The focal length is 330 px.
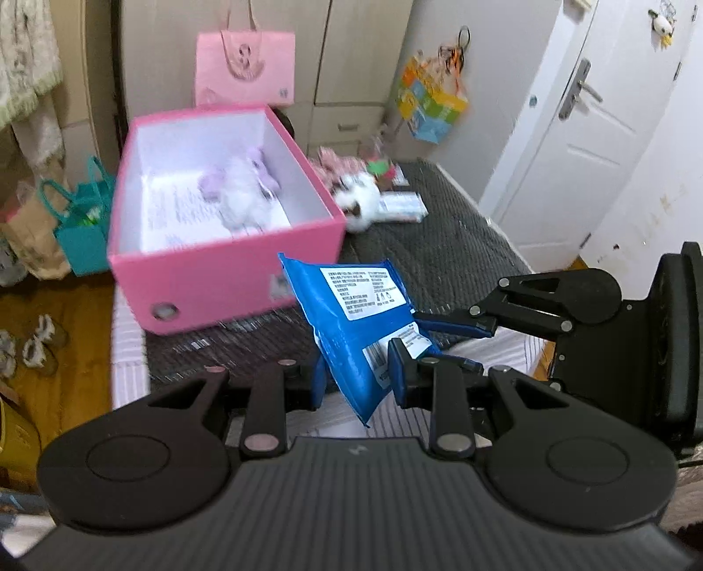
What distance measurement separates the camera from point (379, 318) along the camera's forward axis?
0.577 ft

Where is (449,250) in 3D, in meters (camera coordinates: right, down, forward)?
(0.136, -0.031, 0.464)

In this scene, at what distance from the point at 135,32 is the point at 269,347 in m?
1.051

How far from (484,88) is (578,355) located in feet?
3.170

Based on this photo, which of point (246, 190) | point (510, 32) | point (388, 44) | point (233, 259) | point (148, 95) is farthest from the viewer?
point (388, 44)

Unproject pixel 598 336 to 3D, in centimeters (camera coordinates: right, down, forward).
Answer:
(14.6, 3.9, 15.5)

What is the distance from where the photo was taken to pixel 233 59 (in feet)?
2.612

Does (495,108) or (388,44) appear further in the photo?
(388,44)

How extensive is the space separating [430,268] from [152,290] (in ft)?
1.086

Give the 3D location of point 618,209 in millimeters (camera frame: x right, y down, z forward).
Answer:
(1353, -319, 1265)

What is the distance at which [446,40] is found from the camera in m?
0.927

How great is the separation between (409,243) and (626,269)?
5.182 feet

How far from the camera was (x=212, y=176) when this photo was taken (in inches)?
16.43

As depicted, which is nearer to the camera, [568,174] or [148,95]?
[148,95]

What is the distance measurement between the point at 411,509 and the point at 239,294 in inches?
10.77

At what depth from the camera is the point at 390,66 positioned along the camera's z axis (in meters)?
1.180

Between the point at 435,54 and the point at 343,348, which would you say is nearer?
the point at 343,348

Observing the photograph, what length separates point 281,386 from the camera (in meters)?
0.088

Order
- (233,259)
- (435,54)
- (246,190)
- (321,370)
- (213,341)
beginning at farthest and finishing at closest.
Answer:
1. (435,54)
2. (246,190)
3. (213,341)
4. (233,259)
5. (321,370)

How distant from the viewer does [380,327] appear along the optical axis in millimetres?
171

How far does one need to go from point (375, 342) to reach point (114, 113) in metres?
1.456

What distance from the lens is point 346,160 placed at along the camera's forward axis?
472 mm

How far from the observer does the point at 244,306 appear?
0.305m
